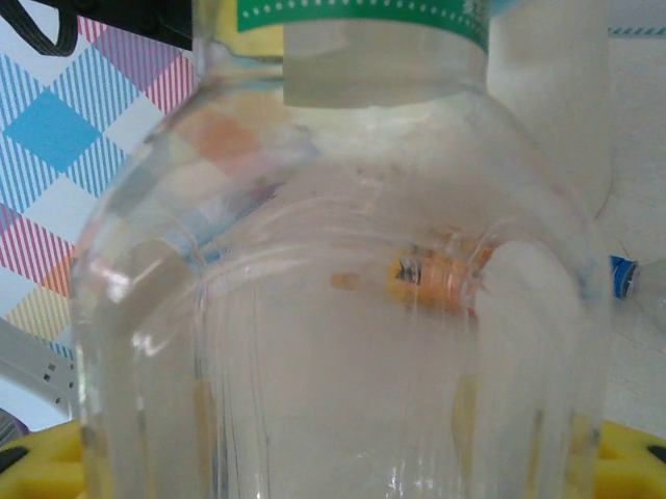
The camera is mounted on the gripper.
- Robot, how far forward along the approach axis is the blue-capped bottle seen at (639, 283) from your fingertips?
- Around 216 mm
- Q: lateral offset of the blue-capped bottle seen at (639, 283) from the end effector's fingertips.
- Right by 249 mm
